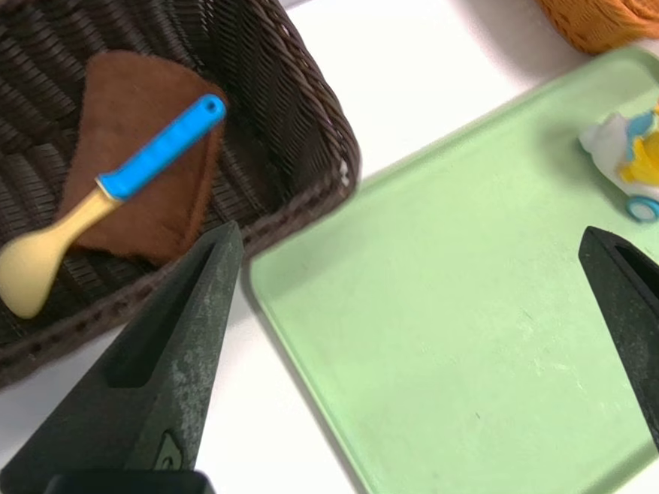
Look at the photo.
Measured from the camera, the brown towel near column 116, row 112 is 29.3 cm away.
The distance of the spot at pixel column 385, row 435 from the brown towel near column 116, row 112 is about 26.0 cm.
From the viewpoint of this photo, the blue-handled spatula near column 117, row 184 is 26.5 cm away.
